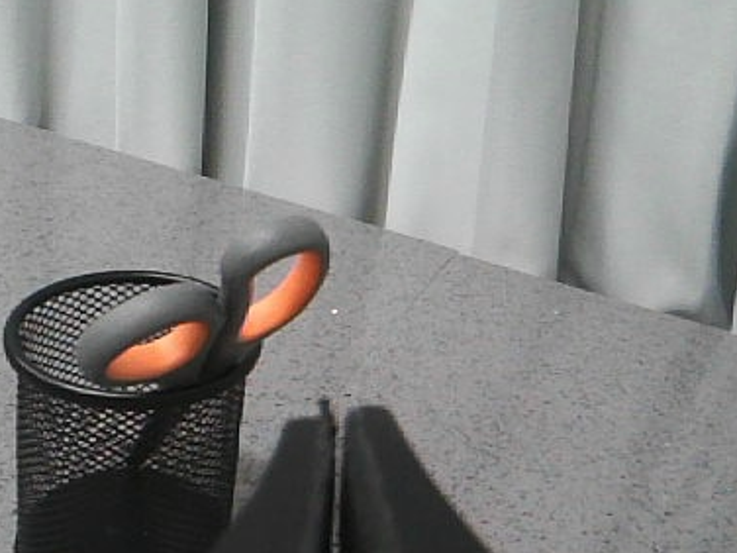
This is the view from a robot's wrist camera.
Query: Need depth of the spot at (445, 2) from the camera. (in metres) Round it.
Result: 0.63 m, roughly.
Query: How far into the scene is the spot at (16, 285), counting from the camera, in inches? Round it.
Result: It's 22 in away.
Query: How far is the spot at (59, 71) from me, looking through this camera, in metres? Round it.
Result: Maybe 0.78 m.
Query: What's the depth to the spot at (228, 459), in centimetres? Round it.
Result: Depth: 36 cm.
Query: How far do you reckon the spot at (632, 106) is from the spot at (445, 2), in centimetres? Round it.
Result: It's about 14 cm.
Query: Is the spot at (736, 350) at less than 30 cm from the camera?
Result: No
